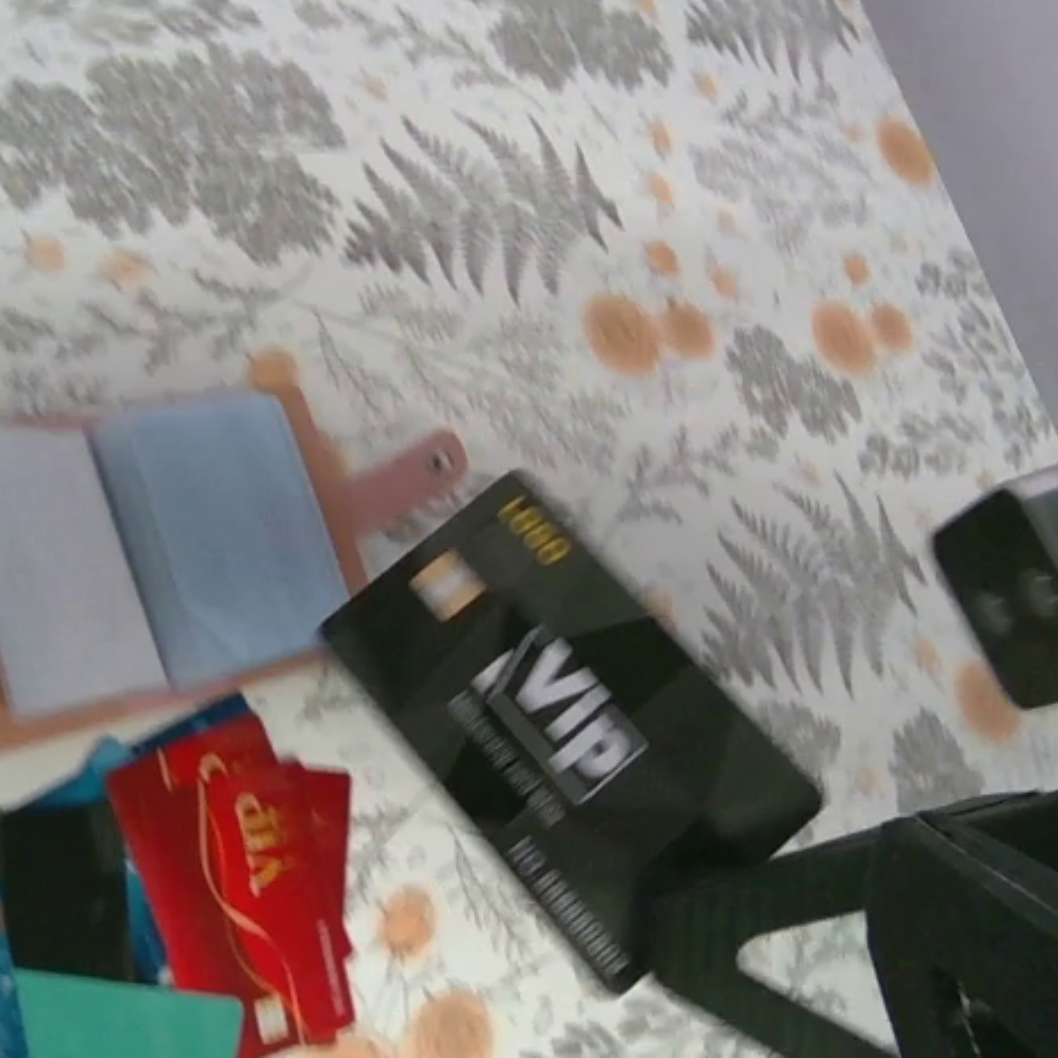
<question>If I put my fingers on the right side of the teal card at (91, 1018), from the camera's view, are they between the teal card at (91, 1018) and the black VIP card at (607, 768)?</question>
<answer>yes</answer>
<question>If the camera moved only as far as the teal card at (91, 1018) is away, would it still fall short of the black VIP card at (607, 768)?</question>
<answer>no</answer>
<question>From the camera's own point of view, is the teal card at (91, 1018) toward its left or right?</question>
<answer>left</answer>
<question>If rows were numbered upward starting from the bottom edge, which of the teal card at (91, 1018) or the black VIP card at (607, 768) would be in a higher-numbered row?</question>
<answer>the black VIP card</answer>
